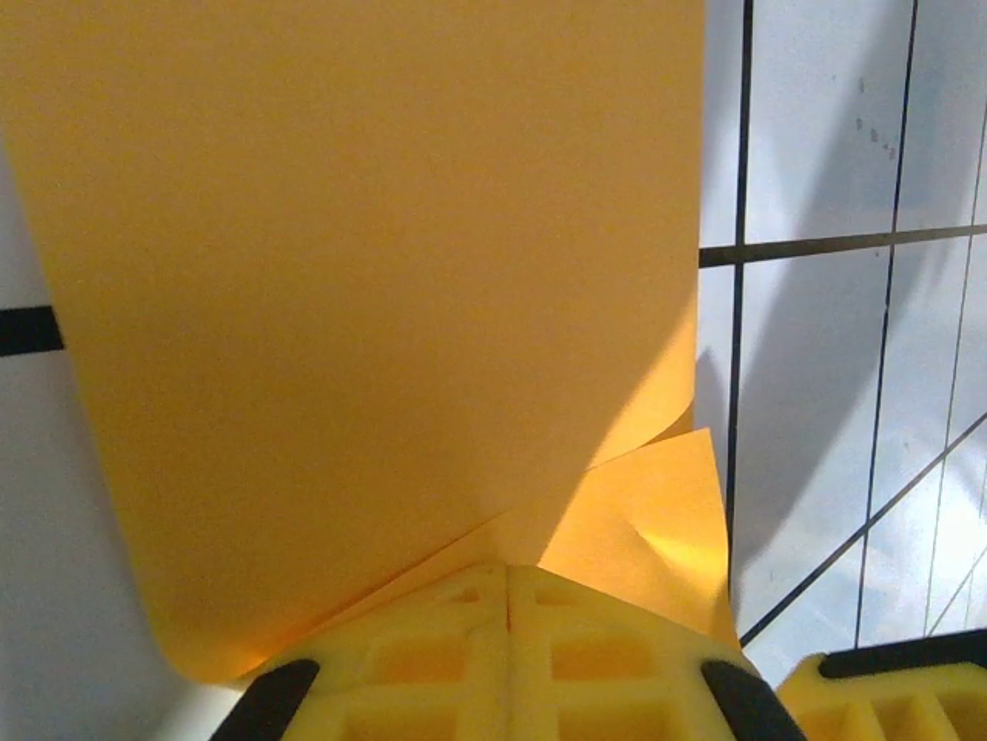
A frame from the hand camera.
Prompt: Horizontal centring check: should the tile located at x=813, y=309 move left or right, with the camera held still?
A. right
B. left
Response: B.

Prompt: With respect to the camera, is the paper located at x=367, y=247 moved farther or closer when it's brought to the tile?
A. farther
B. closer
Response: A.

Prompt: Would the paper located at x=367, y=247 need to be moved right to sit directly in line with the unmoving gripper?
A. No
B. Yes
Response: B.

